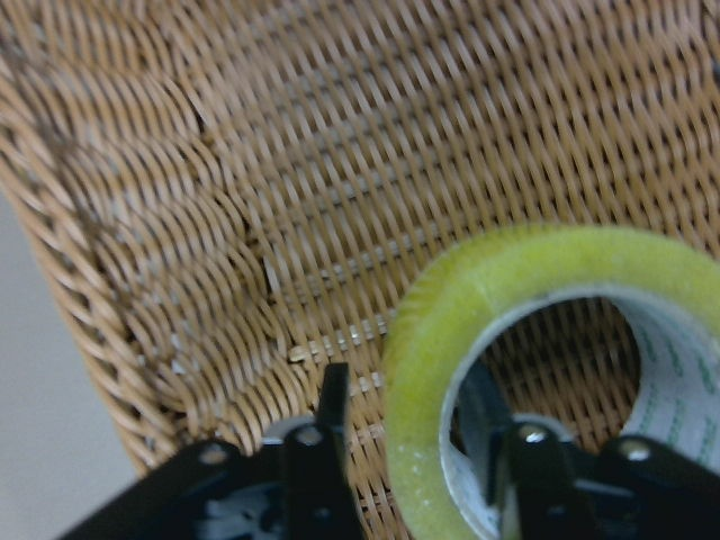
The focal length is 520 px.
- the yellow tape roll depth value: 14.2 cm
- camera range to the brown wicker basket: 20.3 cm
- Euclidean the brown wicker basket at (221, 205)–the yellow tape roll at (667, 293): 15.5 cm
